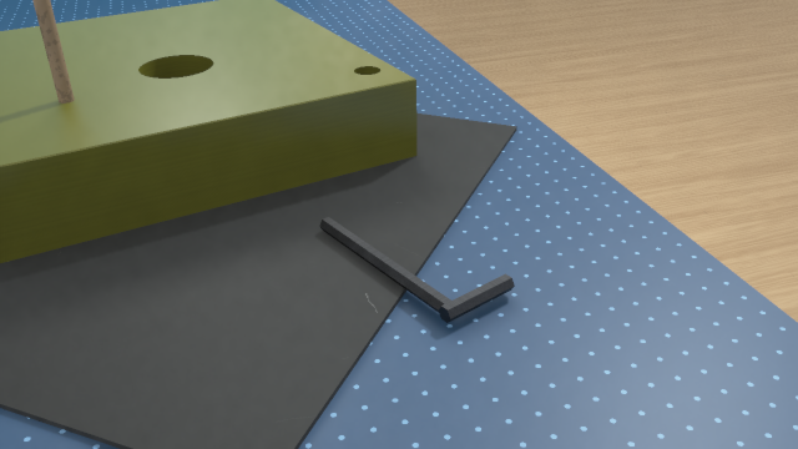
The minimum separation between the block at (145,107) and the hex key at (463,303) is 39 mm.
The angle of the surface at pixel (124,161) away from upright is 0 deg.
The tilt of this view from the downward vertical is 60 deg.
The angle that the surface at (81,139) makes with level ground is 0 deg.
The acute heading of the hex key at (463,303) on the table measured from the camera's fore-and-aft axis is 37 deg.
